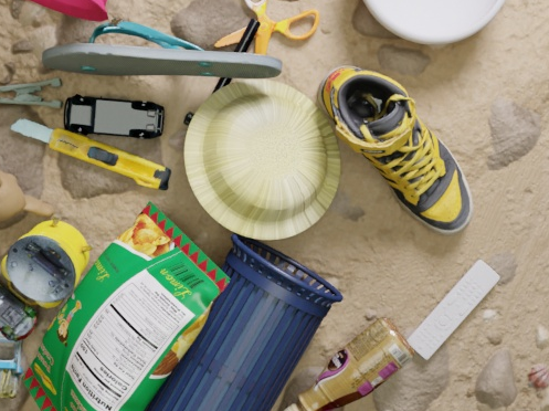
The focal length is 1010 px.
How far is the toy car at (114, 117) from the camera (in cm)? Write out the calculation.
Edges: (64, 113), (164, 123)
Physical span across the line of sight ~ 11.4 cm
Span in the image = sqrt((164 - 64)**2 + (123 - 113)**2) = 100 px
Distance from the camera = focal length * physical span / span in the image = 1010 * 11.4 / 100 = 115.1 cm
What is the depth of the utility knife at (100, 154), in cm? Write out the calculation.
Edges: (13, 123), (168, 182)
Physical span across the line of sight ~ 19.0 cm
Span in the image = sqrt((168 - 13)**2 + (182 - 123)**2) = 166 px
Distance from the camera = focal length * physical span / span in the image = 1010 * 19.0 / 166 = 115.6 cm
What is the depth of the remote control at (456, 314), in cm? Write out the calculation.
Edges: (492, 267), (415, 352)
Physical span across the line of sight ~ 13.3 cm
Span in the image = sqrt((492 - 415)**2 + (352 - 267)**2) = 115 px
Distance from the camera = focal length * physical span / span in the image = 1010 * 13.3 / 115 = 116.8 cm
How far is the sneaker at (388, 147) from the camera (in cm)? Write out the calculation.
Edges: (329, 73), (468, 222)
Physical span across the line of sight ~ 22.5 cm
Span in the image = sqrt((468 - 329)**2 + (222 - 73)**2) = 204 px
Distance from the camera = focal length * physical span / span in the image = 1010 * 22.5 / 204 = 111.4 cm
